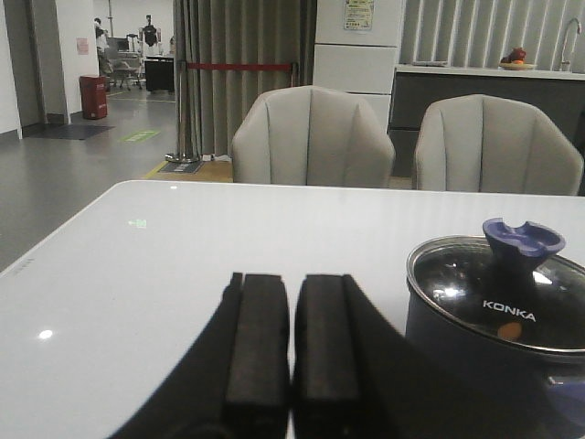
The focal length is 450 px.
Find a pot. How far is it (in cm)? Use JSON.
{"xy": [496, 305], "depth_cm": 33.2}
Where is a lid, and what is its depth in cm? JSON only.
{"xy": [521, 297], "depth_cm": 33.7}
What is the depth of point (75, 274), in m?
0.532
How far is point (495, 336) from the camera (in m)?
0.313
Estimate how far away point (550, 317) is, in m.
0.321
